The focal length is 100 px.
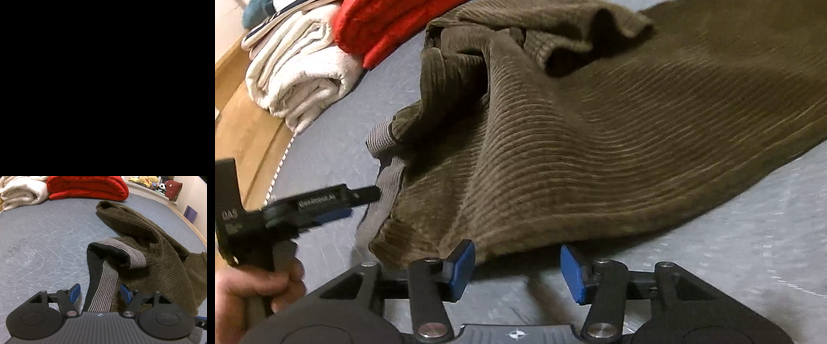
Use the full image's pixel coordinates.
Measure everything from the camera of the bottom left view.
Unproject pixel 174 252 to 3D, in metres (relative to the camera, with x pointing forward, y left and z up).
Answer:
(0.216, -0.212, 0.026)

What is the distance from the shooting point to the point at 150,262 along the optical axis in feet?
0.532

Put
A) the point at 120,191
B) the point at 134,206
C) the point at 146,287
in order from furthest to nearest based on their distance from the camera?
the point at 134,206 → the point at 120,191 → the point at 146,287

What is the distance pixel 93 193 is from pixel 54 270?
567 millimetres

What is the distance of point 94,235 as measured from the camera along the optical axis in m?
0.299

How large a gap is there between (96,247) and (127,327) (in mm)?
174

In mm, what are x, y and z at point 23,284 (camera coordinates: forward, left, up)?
(170, 184, -52)

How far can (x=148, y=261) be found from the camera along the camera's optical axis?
161mm

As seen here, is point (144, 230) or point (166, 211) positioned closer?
point (144, 230)

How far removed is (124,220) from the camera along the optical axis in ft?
0.926

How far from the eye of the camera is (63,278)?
19.9 cm

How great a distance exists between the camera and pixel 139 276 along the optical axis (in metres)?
0.208

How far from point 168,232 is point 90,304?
1.727 ft

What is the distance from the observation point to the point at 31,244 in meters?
0.247

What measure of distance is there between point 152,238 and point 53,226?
1.104ft

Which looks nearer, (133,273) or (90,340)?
(90,340)

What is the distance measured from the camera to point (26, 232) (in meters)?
0.279

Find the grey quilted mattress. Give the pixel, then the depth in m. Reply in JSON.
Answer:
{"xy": [38, 238], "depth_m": 0.266}
